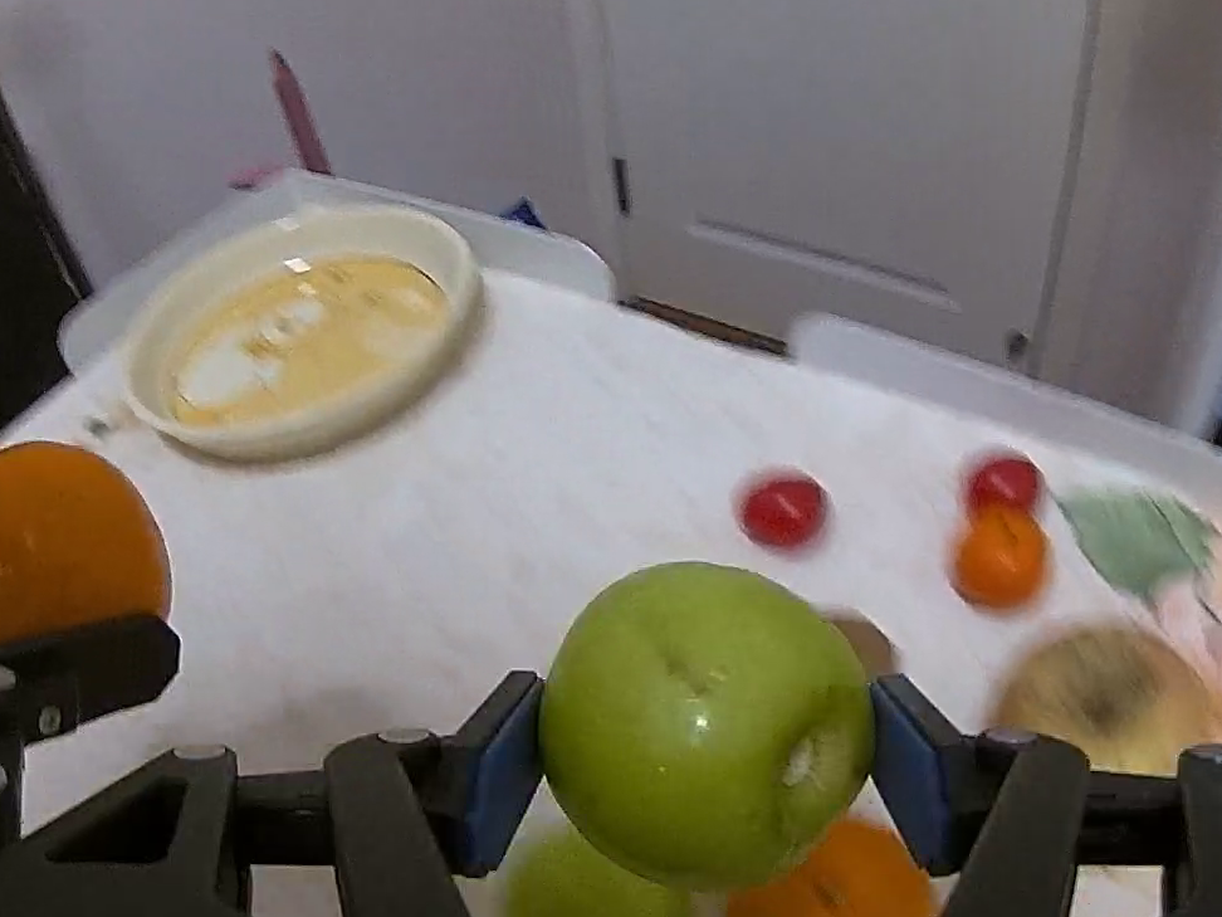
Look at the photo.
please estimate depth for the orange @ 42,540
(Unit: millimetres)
I'd say 149 millimetres.
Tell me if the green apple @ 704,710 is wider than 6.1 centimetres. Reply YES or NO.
NO
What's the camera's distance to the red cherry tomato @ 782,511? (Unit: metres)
That's 0.358 metres.
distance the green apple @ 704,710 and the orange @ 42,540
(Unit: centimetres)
Around 13.4 centimetres.
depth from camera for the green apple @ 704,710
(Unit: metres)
0.113 metres or so.
